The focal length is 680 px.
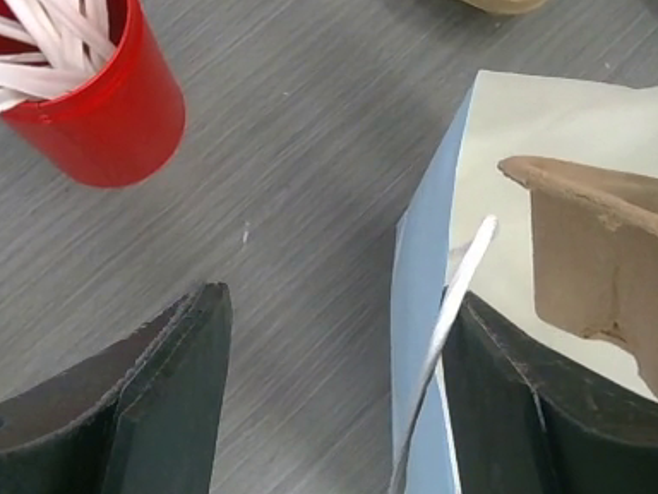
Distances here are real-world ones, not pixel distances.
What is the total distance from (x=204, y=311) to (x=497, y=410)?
56mm

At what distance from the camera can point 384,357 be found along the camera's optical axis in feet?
1.539

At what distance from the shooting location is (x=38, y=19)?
38.2 centimetres

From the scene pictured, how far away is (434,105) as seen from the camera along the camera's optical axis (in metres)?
0.503

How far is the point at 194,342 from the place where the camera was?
11.4cm

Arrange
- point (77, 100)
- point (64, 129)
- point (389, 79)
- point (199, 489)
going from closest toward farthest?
point (199, 489) → point (77, 100) → point (64, 129) → point (389, 79)

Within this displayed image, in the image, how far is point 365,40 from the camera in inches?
20.10

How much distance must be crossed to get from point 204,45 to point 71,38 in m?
0.136

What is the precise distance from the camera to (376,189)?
1.607ft

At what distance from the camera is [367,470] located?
0.455 m

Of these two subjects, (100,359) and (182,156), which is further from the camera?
(182,156)

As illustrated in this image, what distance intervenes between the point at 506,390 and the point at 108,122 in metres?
0.339

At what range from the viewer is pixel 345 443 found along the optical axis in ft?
1.503

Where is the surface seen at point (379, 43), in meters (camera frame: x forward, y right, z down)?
(0.510, 0.039, -0.156)

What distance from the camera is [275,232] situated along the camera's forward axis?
18.98 inches

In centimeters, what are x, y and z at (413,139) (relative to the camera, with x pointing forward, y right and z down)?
(49.7, 6.3, -8.0)

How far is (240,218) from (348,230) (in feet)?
0.255

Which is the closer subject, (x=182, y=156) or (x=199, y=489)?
(x=199, y=489)

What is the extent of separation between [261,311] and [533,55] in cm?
28.5

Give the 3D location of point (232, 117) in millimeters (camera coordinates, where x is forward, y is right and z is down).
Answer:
(497, -71, -96)

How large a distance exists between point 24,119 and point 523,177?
281 mm

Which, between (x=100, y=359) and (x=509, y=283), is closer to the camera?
(x=100, y=359)

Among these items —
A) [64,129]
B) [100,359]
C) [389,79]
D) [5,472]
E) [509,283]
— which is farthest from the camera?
[389,79]
